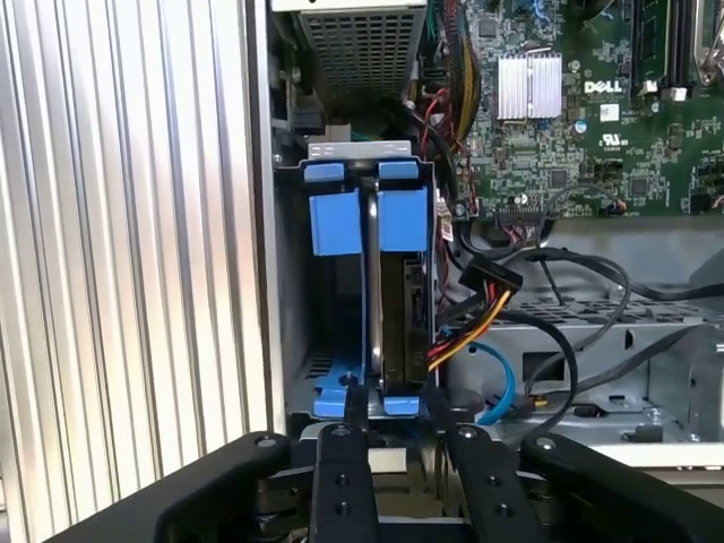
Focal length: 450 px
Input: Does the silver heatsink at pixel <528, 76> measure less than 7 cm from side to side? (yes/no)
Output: yes
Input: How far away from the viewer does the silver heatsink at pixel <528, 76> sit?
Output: Around 12.3 in.
